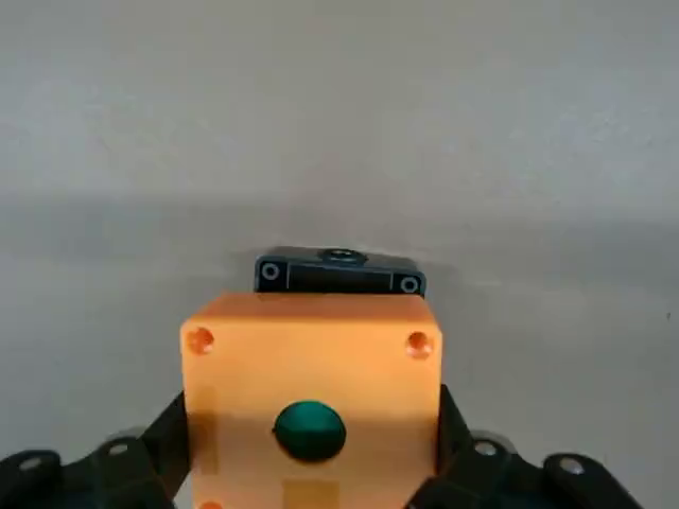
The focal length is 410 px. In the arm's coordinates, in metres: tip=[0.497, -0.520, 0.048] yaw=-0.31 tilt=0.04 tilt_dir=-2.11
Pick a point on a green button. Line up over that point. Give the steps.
Green button: at (308, 431)
Where the gripper would land: (319, 393)
Error right in the image ≈ -0.001 m
Error up in the image ≈ 0.006 m (as if seen from straight overhead; perspective puts the point's pixel below the landing spot)
Image right, in the arm's axes = (cos(yaw), sin(yaw)) = (cos(-0.31), sin(-0.31)) = (0.952, -0.305)
Image up, in the arm's axes = (-sin(yaw), cos(yaw)) = (0.305, 0.952)
Move = error right · image right + error up · image up = -0.001 · (0.952, -0.305) + 0.006 · (0.305, 0.952) = (0.001, 0.006) m
Target = tip + move = (0.497, -0.520) + (0.001, 0.006) = (0.498, -0.514) m
Length of the move = √(0.001² + 0.006²) = 0.006 m
Lined up before the move (within 0.02 m)? 0.006 < 0.02, so yes
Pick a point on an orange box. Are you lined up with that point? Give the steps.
Orange box: at (310, 371)
Where the gripper would land: (319, 393)
Error right in the image ≈ 0.000 m
Error up in the image ≈ 0.024 m
Image right, in the arm's axes = (cos(yaw), sin(yaw)) = (cos(-0.31), sin(-0.31)) = (0.952, -0.305)
Image up, in the arm's axes = (-sin(yaw), cos(yaw)) = (0.305, 0.952)
Move = error right · image right + error up · image up = 0.000 · (0.952, -0.305) + 0.024 · (0.305, 0.952) = (0.007, 0.023) m
Target = tip + move = (0.497, -0.520) + (0.007, 0.023) = (0.504, -0.497) m
Length of the move = √(0.007² + 0.023²) = 0.024 m
Lined up (within 0.02 m)? 0.024 ≥ 0.02, so no
